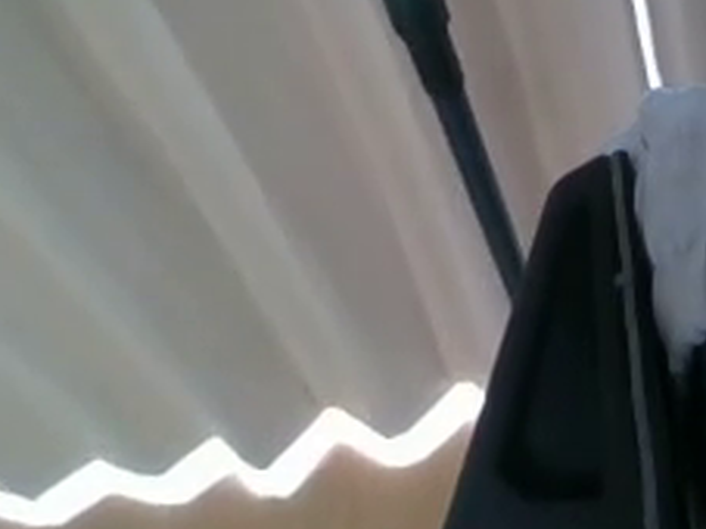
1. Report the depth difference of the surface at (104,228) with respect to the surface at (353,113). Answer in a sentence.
Seen from the camera, the surface at (104,228) lies further off than the surface at (353,113) by about 15.0 centimeters.
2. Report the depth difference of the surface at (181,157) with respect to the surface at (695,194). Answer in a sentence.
Seen from the camera, the surface at (181,157) lies further off than the surface at (695,194) by about 97.5 centimeters.
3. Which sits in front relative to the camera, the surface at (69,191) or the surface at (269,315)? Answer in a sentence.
In the comparison between the surface at (69,191) and the surface at (269,315), the closer to the camera is the surface at (69,191).
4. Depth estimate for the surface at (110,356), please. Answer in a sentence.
The distance between the lens and the surface at (110,356) is 128.0 centimeters.
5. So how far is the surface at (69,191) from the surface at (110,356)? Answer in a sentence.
The actual distance between the surface at (69,191) and the surface at (110,356) is close to 25.8 centimeters.
